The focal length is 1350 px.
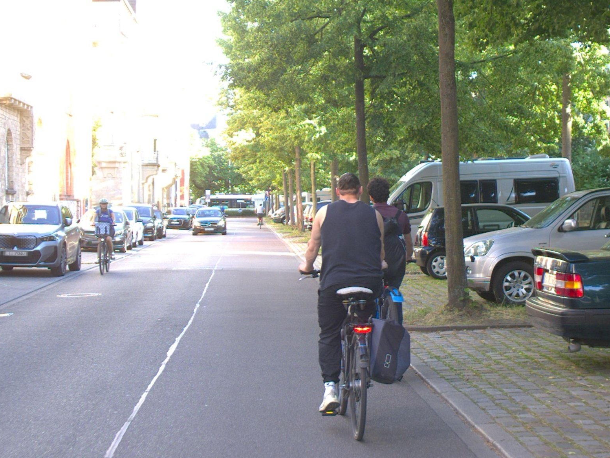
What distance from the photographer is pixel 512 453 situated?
27.9 feet

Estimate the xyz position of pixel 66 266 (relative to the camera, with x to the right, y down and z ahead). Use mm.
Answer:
(-5106, 791, 28701)

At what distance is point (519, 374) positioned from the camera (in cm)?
1222

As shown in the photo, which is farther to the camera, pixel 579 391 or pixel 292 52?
pixel 292 52

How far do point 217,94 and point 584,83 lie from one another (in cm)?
3069

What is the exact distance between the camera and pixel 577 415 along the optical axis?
32.5 feet

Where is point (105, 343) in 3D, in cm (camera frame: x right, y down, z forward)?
(-225, 128, 1514)

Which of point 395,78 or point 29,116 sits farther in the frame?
point 29,116

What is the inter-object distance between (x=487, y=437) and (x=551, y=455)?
92 cm

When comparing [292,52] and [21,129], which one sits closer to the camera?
[292,52]

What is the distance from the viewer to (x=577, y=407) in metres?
10.2

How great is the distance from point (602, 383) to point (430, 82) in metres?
18.0

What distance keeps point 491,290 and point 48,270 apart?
46.8 ft

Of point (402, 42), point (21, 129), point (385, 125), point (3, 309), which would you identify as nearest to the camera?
point (3, 309)

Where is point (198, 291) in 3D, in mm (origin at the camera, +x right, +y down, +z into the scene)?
(-1906, 1103, 24093)

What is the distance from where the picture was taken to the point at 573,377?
39.1 feet

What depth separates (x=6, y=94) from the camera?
42.3 m

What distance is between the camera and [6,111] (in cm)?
4195

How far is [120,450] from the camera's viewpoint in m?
8.35

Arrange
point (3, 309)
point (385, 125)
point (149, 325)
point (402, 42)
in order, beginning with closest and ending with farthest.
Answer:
point (149, 325) < point (3, 309) < point (402, 42) < point (385, 125)

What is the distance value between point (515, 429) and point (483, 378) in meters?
2.72

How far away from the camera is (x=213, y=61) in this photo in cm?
2804

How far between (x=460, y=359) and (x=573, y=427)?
416 centimetres
